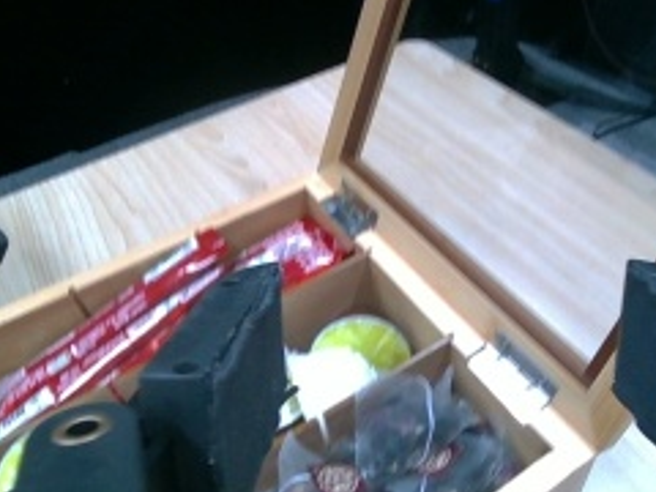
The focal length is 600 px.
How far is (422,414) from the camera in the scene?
0.804 feet

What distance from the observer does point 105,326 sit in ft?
1.050

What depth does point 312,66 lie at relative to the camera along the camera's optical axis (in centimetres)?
171.0

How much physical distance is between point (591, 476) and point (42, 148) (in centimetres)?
148.5

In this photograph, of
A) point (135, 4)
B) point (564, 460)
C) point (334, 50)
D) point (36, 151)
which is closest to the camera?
point (564, 460)

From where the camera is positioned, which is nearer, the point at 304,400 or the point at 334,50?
the point at 304,400

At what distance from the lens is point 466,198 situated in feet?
0.963

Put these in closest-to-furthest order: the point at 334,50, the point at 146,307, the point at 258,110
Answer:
the point at 146,307 < the point at 258,110 < the point at 334,50

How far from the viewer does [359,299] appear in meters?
0.325

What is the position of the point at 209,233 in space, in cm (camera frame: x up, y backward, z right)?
(0.7, -33.8, -6.4)

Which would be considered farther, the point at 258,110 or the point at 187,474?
the point at 258,110

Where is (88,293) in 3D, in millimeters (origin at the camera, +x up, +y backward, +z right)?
(-25, -327, -123)

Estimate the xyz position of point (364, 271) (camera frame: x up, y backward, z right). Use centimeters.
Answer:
(-1.4, -31.7, 2.1)

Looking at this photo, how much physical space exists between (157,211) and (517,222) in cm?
30.1

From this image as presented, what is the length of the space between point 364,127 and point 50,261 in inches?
10.27

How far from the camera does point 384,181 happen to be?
33.3 centimetres

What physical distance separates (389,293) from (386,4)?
0.148 meters

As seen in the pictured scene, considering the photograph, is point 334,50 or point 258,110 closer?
point 258,110

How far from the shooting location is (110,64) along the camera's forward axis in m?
1.442

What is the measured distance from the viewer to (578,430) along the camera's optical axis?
0.227 metres

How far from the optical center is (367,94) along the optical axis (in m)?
0.328

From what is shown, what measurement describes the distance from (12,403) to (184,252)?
4.35 inches

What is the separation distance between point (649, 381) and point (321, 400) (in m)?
0.193
